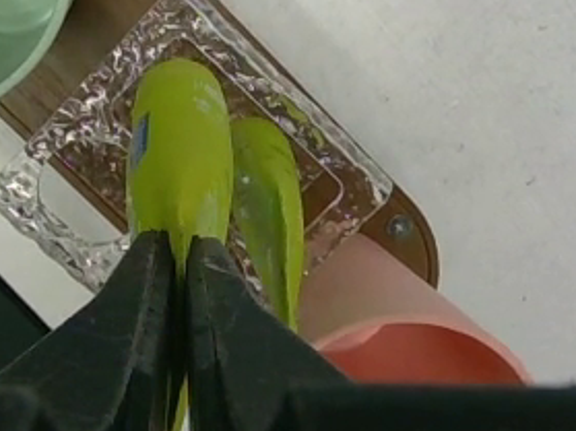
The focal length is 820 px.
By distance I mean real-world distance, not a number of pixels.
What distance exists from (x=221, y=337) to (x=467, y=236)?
0.322 metres

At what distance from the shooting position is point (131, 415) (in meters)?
0.073

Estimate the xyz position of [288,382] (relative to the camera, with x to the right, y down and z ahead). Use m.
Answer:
(0.000, 0.016, 0.082)

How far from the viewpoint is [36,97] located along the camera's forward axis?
1.109 feet

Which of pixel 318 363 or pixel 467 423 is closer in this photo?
pixel 467 423

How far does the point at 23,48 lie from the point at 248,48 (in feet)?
0.283

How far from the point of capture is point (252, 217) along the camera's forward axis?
0.790 feet

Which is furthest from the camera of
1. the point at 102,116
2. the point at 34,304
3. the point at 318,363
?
the point at 34,304

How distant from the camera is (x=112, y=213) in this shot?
0.273m

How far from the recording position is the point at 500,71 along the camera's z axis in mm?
381

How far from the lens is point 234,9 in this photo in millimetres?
359

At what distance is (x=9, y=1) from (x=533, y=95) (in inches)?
9.41

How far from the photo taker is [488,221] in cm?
40.2

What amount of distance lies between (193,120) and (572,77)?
251mm

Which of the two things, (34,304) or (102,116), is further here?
(34,304)

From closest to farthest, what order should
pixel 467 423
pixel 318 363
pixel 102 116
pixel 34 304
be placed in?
1. pixel 467 423
2. pixel 318 363
3. pixel 102 116
4. pixel 34 304

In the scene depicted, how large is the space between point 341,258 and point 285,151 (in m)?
0.059

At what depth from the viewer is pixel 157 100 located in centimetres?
20.1

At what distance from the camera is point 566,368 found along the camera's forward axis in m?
0.429

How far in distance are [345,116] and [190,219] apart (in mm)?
232

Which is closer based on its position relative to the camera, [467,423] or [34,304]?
[467,423]

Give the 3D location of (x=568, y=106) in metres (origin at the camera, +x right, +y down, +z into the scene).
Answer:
(0.129, -0.051, 0.390)

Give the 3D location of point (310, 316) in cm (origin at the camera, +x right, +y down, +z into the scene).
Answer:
(0.6, 3.1, 25.7)
